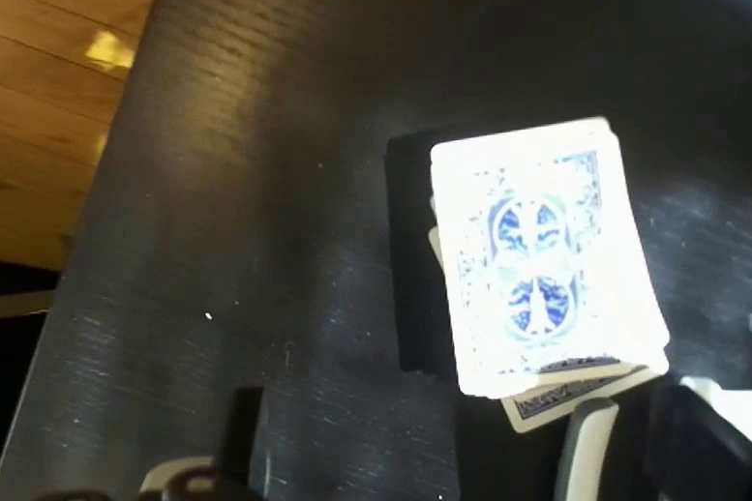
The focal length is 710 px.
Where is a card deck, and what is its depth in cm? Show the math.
Location: (547, 265)
Edge pixels: (519, 130), (573, 411)
Apparent span = √((573 − 519)² + (411 − 130)²) = 286 px
Actual span ≈ 11.2 cm
Distance from the camera = focal length × actual span ÷ apparent span = 710 × 11.2 ÷ 286 = 27.8 cm
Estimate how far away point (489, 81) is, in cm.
27.2
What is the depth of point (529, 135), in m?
0.268
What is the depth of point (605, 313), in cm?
27.2
